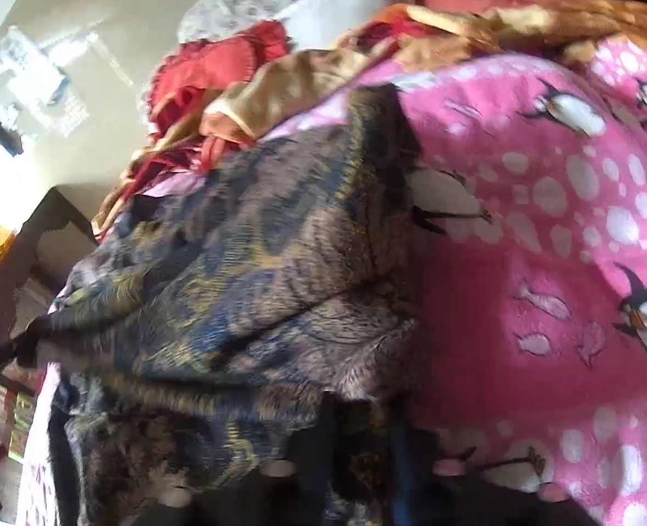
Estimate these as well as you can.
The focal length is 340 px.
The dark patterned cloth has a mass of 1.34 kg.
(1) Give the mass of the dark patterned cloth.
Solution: The dark patterned cloth has a mass of 1.34 kg.
(2) Between the point at [339, 302] and the point at [242, 443], which is nearer the lens? Reply in plain English.
Solution: That would be the point at [339, 302].
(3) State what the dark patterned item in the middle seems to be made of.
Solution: It seems to be made of soft woven fabric.
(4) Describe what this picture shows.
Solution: A dark patterned cloth lies crumpled on a pink bedspread printed with penguins and fish, with red and orange fabrics bunched up behind it and the dark gripper at the bottom edge.
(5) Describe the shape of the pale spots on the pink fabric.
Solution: The pale spots are rounded, mostly circles and ovals.
(6) Report the depth value at the blanket @ [599, 257]. Reply in plain English.
Solution: I'd say 12.5cm.
